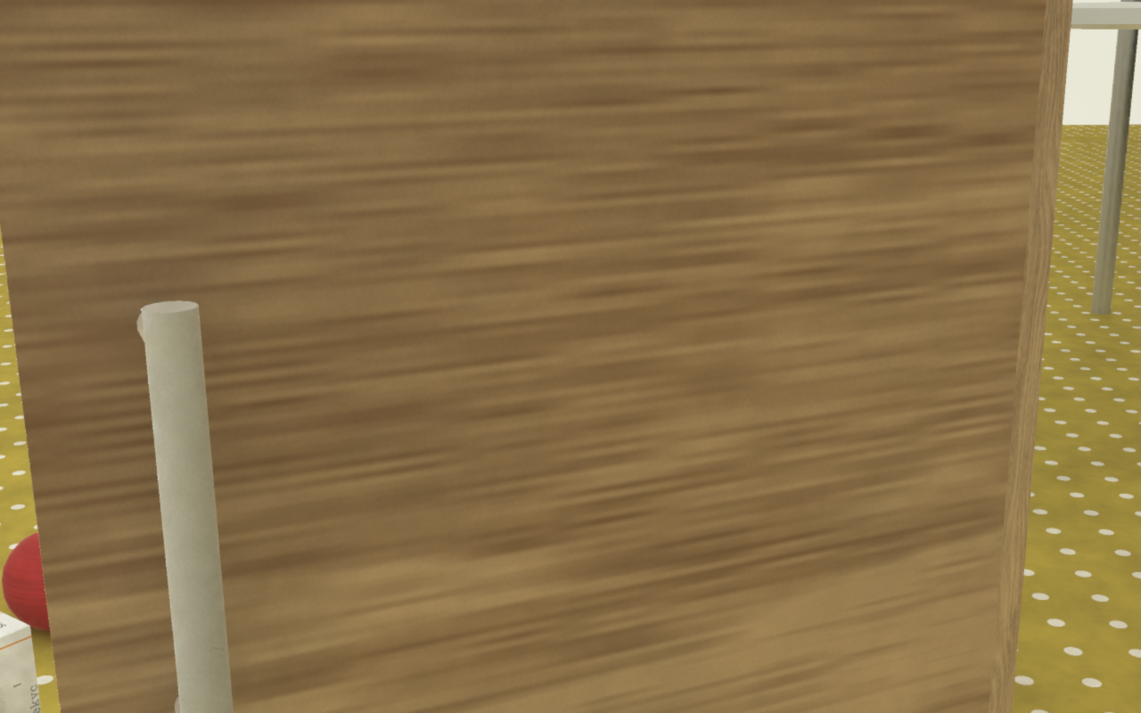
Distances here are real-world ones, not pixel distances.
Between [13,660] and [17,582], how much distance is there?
0.430 ft

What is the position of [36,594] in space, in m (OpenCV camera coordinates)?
(-0.397, 0.177, 0.975)

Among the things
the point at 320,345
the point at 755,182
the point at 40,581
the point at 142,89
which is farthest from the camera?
the point at 40,581

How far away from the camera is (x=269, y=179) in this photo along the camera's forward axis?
0.963 feet

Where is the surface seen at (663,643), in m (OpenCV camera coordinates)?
(0.026, 0.080, 0.368)

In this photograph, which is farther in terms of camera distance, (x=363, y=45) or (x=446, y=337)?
(x=446, y=337)

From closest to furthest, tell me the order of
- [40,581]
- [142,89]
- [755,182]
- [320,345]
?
[142,89], [320,345], [755,182], [40,581]

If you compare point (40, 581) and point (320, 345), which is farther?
point (40, 581)

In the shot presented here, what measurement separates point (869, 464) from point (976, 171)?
90 mm

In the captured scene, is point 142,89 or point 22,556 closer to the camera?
point 142,89

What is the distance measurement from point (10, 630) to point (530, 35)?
70.2 centimetres

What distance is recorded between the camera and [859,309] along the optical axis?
14.53 inches

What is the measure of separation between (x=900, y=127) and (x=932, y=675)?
0.174m

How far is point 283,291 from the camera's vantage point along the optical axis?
0.301 m

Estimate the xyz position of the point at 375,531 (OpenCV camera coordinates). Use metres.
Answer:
(-0.048, 0.043, 0.324)

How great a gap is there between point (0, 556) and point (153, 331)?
100.5 cm

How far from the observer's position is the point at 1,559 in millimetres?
1148

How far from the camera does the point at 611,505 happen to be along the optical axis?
351 mm

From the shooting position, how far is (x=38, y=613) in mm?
980

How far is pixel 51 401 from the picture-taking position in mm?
285

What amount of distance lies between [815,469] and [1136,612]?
0.767 meters

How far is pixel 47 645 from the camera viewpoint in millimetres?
990

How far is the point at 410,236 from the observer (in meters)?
0.310
